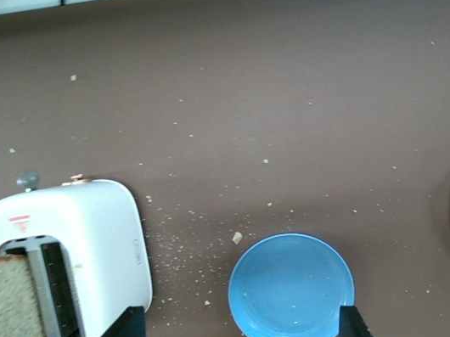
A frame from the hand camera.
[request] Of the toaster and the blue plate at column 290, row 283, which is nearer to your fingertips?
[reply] The toaster.
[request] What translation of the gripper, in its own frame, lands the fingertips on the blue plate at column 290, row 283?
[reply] Right by 0.052 m, down by 0.123 m, forward by 0.360 m.
